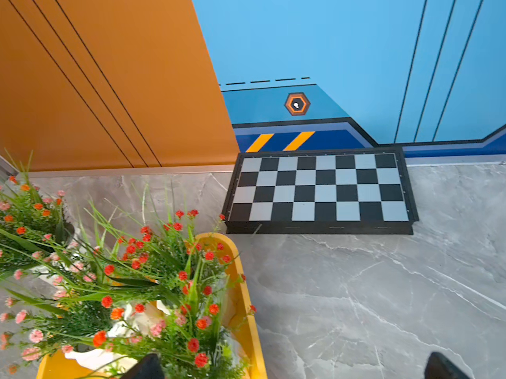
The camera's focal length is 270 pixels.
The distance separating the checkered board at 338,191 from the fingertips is 15 in.
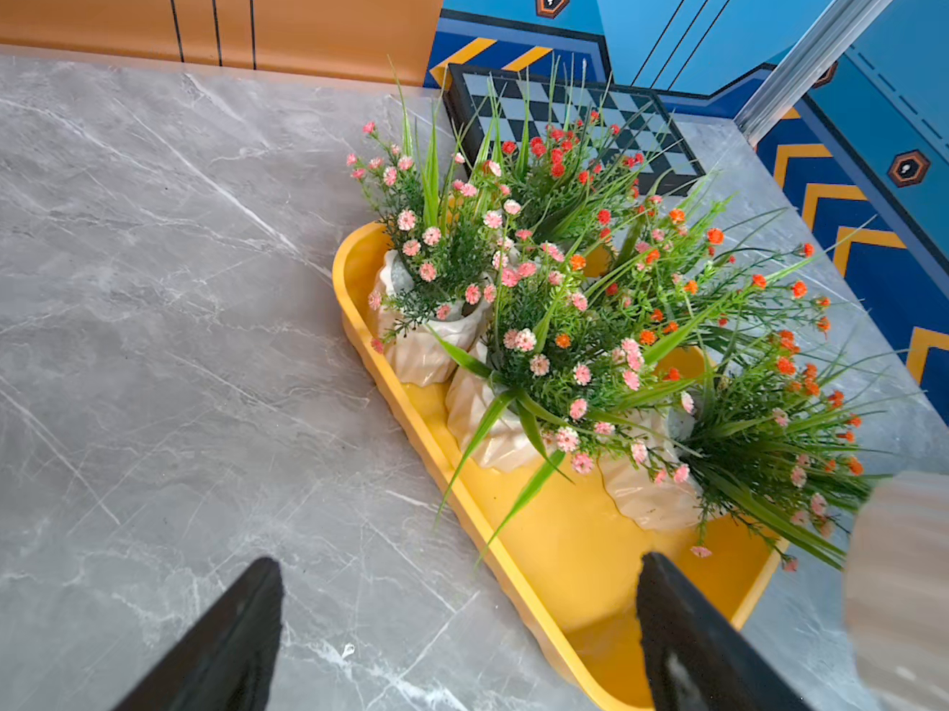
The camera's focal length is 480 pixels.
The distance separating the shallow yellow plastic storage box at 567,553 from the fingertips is 12 in.
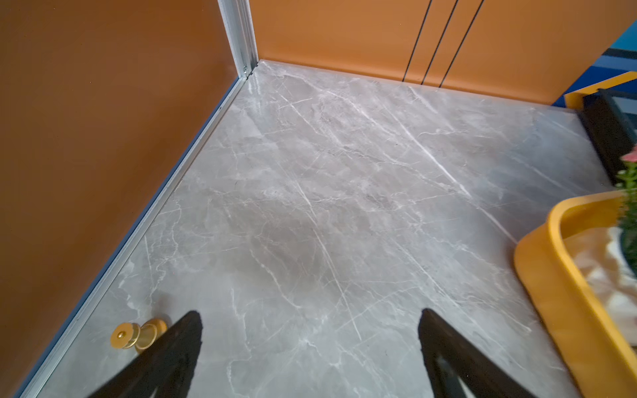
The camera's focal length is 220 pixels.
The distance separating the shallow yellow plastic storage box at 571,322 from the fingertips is 9 in.
